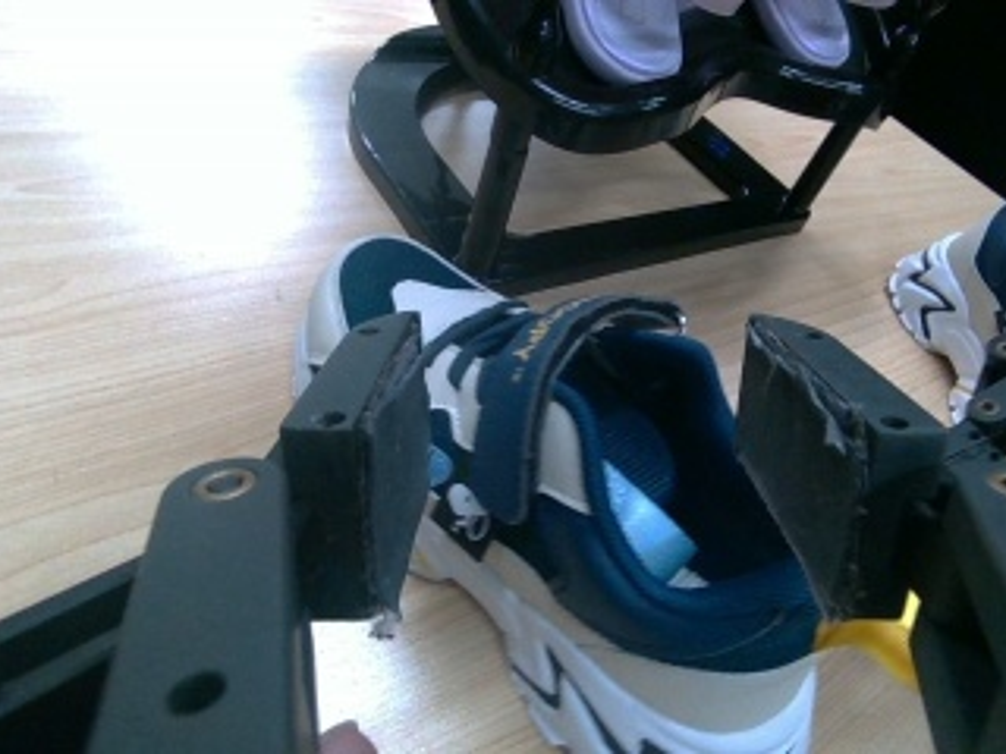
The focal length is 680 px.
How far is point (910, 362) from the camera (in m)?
0.39
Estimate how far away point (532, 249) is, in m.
0.34
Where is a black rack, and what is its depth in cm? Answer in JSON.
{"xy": [491, 51], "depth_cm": 24.3}
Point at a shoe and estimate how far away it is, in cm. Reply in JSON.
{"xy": [969, 290], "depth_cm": 37.4}
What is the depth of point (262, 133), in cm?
35.4
